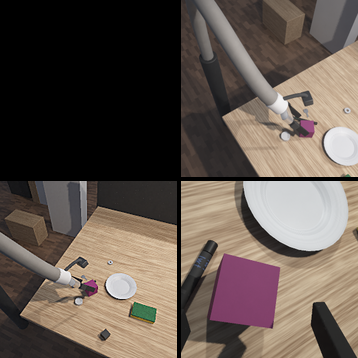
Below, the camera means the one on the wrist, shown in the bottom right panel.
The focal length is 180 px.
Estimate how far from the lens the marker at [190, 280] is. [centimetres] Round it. ~17cm.
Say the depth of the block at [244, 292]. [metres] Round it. ~0.14m.
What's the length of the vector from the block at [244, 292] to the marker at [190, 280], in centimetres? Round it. ~6cm.
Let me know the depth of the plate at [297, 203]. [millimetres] ~248mm.
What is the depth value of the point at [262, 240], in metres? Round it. ~0.22m.
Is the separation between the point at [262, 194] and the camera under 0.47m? Yes.
